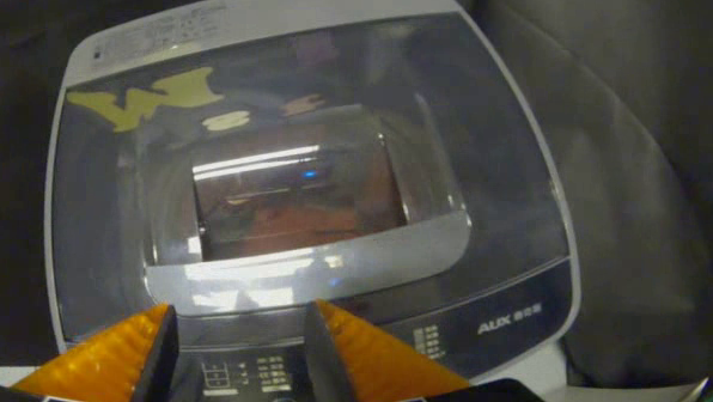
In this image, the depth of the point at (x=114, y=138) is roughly 233 millimeters.
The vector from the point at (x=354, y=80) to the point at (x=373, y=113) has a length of 31 millimeters.
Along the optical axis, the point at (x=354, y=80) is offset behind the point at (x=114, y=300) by 55 millimeters.
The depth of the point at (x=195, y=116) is 241 millimeters.
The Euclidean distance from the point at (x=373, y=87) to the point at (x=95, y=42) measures 244 millimeters.
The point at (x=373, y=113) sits 257 millimeters from the camera.
